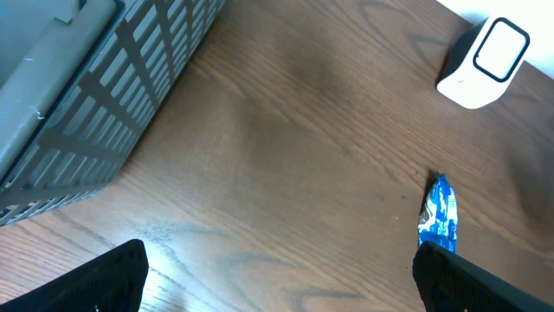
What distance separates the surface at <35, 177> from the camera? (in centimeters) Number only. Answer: 16.1
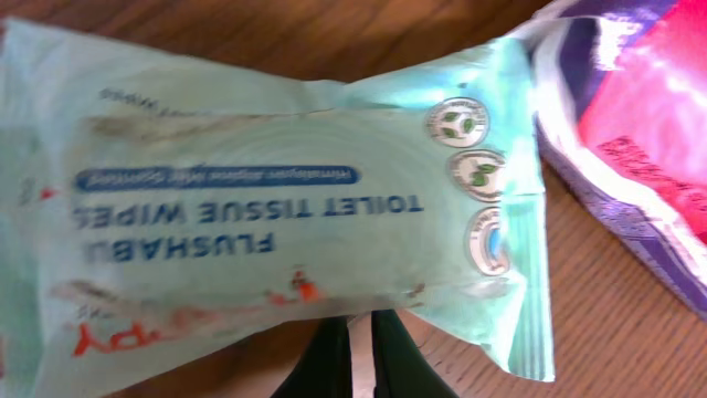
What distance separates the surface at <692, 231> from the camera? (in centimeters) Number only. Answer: 9.4
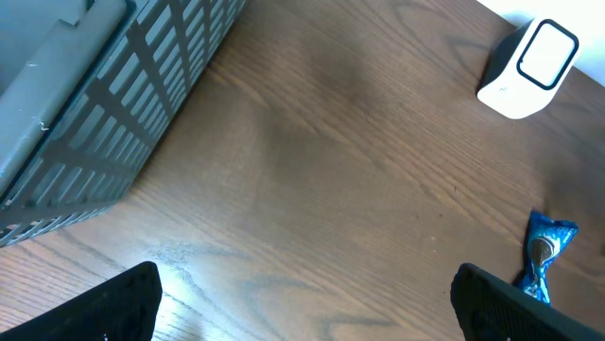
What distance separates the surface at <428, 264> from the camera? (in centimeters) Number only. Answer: 43.5
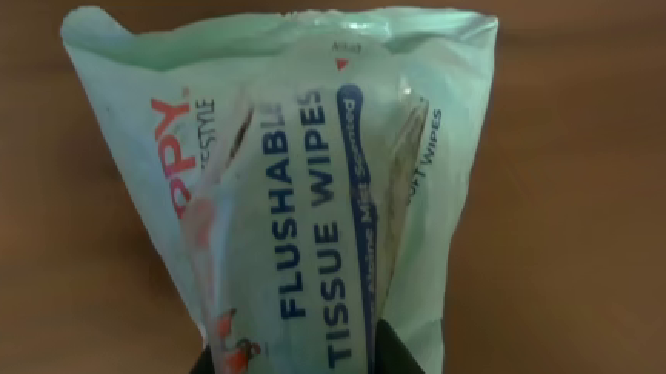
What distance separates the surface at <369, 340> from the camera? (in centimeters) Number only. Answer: 7.5
